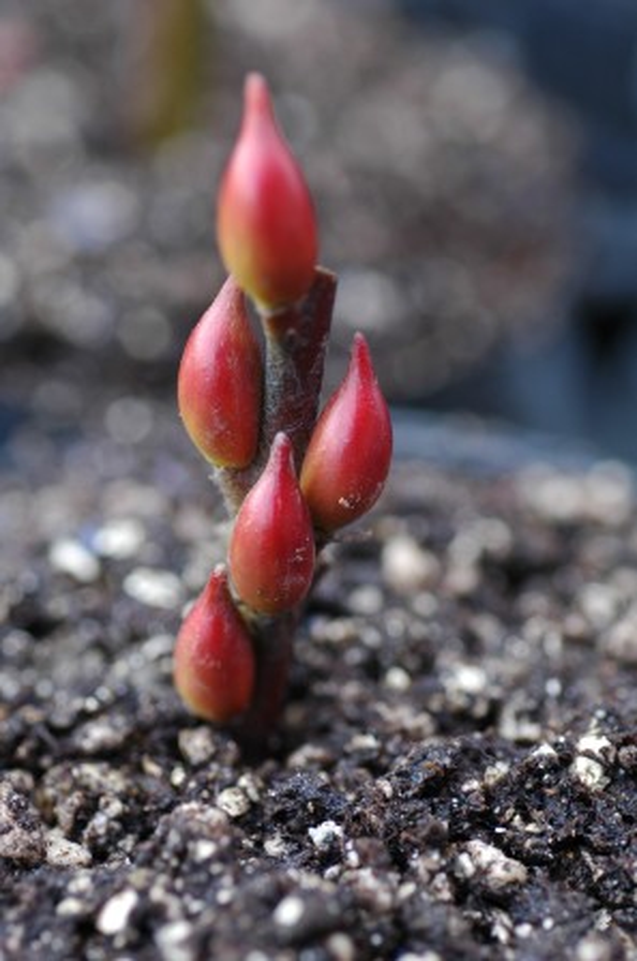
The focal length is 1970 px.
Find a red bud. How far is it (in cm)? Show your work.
Position in the image: (267, 209)
Edges: (252, 74), (275, 305)
Apparent size = sqrt((275 - 252)**2 + (305 - 74)**2) = 232 px
Real size ~ 1.3 cm
Depth = focal length * real size / apparent size = 1970 * 1.3 / 232 = 11.0 cm
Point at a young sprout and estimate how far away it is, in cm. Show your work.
Position in the image: (271, 430)
Edges: (258, 751), (264, 82)
Apparent size = sqrt((264 - 258)**2 + (751 - 82)**2) = 669 px
Real size ~ 4.2 cm
Depth = focal length * real size / apparent size = 1970 * 4.2 / 669 = 12.4 cm
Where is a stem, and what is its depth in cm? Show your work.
Position in the image: (292, 419)
Edges: (254, 758), (318, 269)
Apparent size = sqrt((318 - 254)**2 + (758 - 269)**2) = 493 px
Real size ~ 3.1 cm
Depth = focal length * real size / apparent size = 1970 * 3.1 / 493 = 12.4 cm
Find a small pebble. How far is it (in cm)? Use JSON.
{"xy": [492, 867], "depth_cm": 12.8}
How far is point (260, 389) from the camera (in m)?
0.125
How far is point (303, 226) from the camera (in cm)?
11.3
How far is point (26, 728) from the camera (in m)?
0.145
